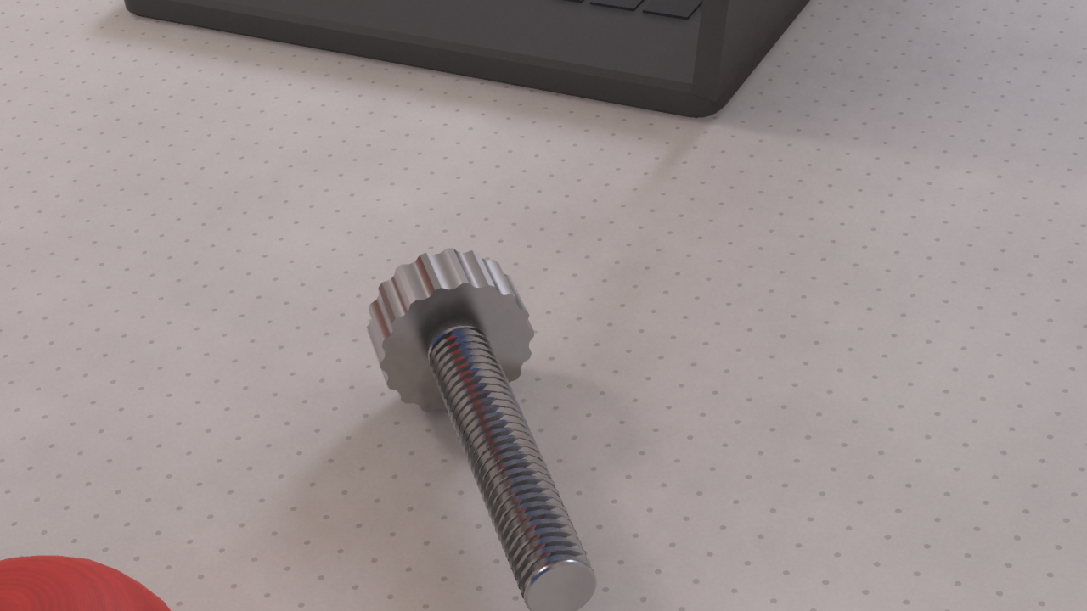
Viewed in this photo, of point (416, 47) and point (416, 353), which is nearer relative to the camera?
point (416, 353)

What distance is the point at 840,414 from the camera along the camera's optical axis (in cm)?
42.6

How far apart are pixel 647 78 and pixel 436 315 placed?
151 millimetres

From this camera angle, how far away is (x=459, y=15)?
584 millimetres

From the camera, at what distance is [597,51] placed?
0.56 meters

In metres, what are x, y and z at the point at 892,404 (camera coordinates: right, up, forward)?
(0.084, -0.024, 0.427)

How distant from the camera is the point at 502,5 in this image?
58.7 cm

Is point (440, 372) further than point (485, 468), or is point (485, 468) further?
point (440, 372)

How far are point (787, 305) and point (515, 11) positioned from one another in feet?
0.56

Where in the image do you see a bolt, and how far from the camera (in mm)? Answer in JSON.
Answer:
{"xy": [460, 360], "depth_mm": 412}

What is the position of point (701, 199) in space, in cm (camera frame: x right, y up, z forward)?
(4.5, 3.0, 50.6)

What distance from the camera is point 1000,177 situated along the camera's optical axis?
1.644 ft

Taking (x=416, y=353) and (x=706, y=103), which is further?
(x=706, y=103)

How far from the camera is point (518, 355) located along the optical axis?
17.11 inches

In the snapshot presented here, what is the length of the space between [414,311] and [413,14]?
0.20 m

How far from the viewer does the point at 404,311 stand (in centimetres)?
41.9

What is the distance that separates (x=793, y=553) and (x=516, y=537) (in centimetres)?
6.5

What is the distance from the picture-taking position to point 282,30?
60.0 centimetres
